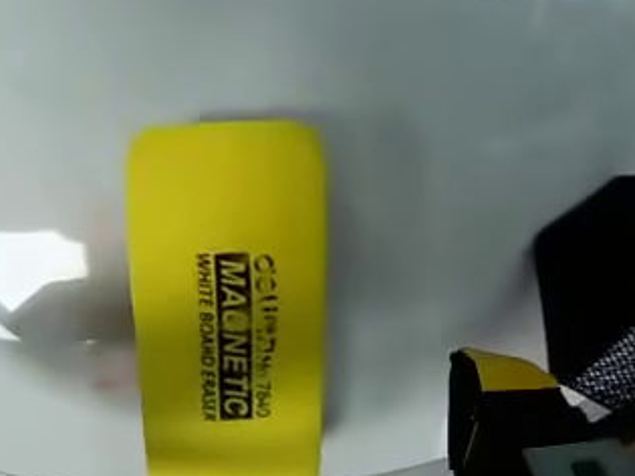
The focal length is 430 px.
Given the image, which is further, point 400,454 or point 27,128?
point 400,454

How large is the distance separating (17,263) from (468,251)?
154 mm

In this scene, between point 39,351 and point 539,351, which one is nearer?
point 39,351

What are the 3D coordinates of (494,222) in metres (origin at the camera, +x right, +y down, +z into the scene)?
(0.066, -0.003, 0.148)

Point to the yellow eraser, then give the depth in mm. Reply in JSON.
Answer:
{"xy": [224, 307], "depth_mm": 102}

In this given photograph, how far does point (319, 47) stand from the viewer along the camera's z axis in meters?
0.13

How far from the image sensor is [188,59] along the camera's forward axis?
11.9cm

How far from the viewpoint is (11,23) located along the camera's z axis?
102 millimetres

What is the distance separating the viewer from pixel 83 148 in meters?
0.11

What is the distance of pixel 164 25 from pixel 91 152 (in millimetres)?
47

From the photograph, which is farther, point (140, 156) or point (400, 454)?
point (400, 454)

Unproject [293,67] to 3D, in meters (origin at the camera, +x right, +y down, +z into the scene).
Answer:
(-0.006, -0.053, 0.127)

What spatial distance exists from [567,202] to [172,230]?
0.504 ft

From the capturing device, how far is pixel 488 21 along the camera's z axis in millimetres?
142

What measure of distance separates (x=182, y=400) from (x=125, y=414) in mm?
41

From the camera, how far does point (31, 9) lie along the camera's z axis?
10.4cm

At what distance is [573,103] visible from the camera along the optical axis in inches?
6.11

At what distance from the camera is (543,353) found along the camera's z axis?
16.1cm
